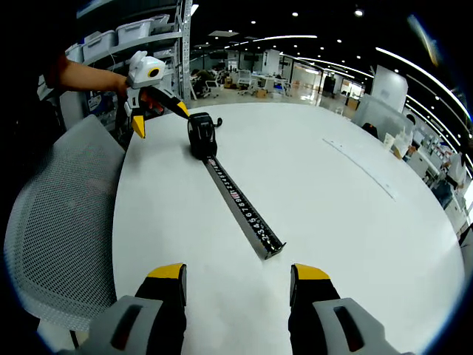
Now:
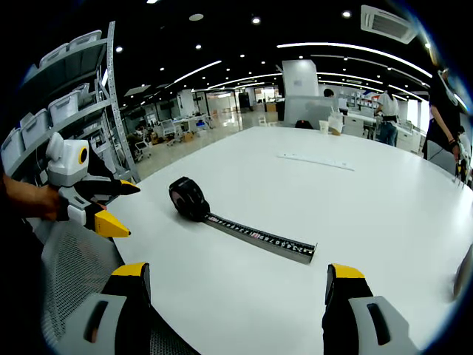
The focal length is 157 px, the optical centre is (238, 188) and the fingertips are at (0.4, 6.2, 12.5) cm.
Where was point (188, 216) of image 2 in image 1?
[193, 149]
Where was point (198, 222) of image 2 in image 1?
[198, 160]
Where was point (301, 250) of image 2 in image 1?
[265, 238]
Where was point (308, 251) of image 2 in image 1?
[271, 245]
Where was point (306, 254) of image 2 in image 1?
[265, 247]
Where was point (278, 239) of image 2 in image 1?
[252, 213]
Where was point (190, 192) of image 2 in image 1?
[199, 126]
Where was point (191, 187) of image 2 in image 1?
[201, 121]
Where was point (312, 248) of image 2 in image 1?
[278, 244]
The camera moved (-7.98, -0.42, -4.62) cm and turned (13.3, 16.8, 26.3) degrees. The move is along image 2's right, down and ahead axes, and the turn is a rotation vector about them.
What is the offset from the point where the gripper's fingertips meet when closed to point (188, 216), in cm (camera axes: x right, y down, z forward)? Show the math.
In image 1: (193, 149)
Lens distortion: small
With the camera's turn undone = (193, 149) rotated by (-13.3, -16.8, -26.3) degrees = (133, 221)
Disparity in x = 133 − 188 = -55 px
Pixels from centre = 133 − 238 = -105 px
Depth = (focal length × move right − pixels from centre × move ahead) / disparity = (157 × (-7.98) − (-105) × (-4.62)) / (-55) = (-1252.86 − 485.1) / (-55) = -1737.96 / (-55) = 31.6 cm
Right of the camera ≈ -10.5 cm
Down from the camera ≈ 5.9 cm
From the fingertips = (right, down, depth) − fingertips = (-10.5, 5.9, 31.6) − (0.4, 6.2, 12.5) = (-10.9, -0.3, 19.1) cm
Is that point where the fingertips would close? no
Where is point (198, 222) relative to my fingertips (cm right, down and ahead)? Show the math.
In image 1: (198, 160)
Lens distortion: small
With the camera's turn undone = (198, 160) rotated by (-13.3, -16.8, -26.3) degrees = (144, 229)
Disparity in x = 144 − 198 = -54 px
Pixels from centre = 144 − 238 = -94 px
Depth = (focal length × move right − pixels from centre × move ahead) / disparity = (157 × (-7.98) − (-94) × (-4.62)) / (-54) = (-1252.86 − 434.28) / (-54) = -1687.14 / (-54) = 31.2 cm
Right of the camera ≈ -8.3 cm
Down from the camera ≈ 7.2 cm
From the fingertips = (right, down, depth) − fingertips = (-8.3, 7.2, 31.2) − (0.4, 6.2, 12.5) = (-8.7, 1.0, 18.7) cm
Is that point where the fingertips would close? no
